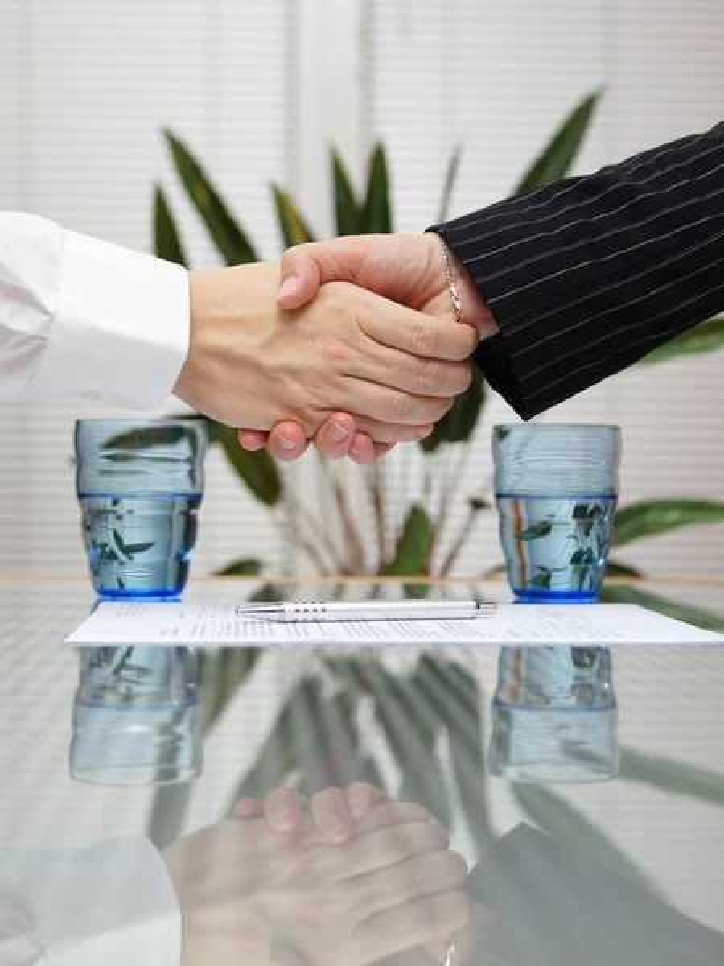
> Sanity check: how long is the drinking glass with blue base near (140, 503) really (cm)? Roughly is fine.
10
> I'm about to grab the white shirt cuff near (115, 327). How wide is it (cm)? Roughly is fine.
8
> How long is the silver pen near (366, 610) (cm)? Roughly is fine.
13
> Give your best guess for how wide the drinking glass with blue base near (140, 503) is. Answer in cm. Roughly is fine.
7
> Depth to the drinking glass with blue base near (140, 503), please. Answer in cm. Roughly is fine.
98
